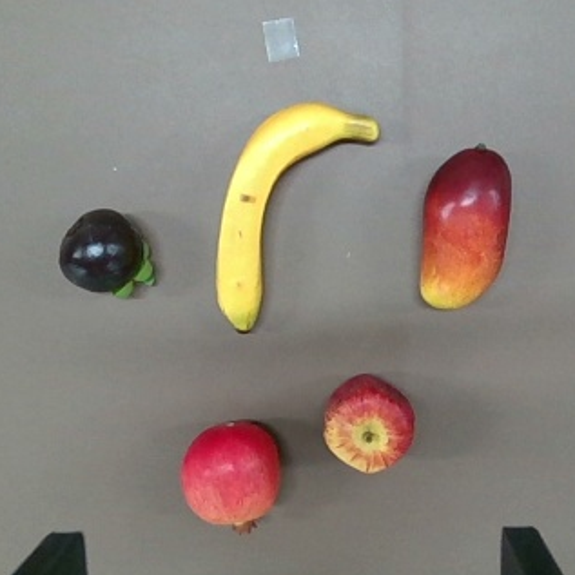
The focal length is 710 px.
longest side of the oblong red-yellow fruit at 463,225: 11.4 centimeters
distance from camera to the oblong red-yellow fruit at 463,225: 49.7 centimeters
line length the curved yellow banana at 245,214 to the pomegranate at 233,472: 19.2 centimeters
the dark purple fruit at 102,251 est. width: 5.9 centimeters
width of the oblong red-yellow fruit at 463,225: 6.2 centimeters
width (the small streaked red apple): 7.0 centimeters
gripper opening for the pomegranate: 7.7 centimeters
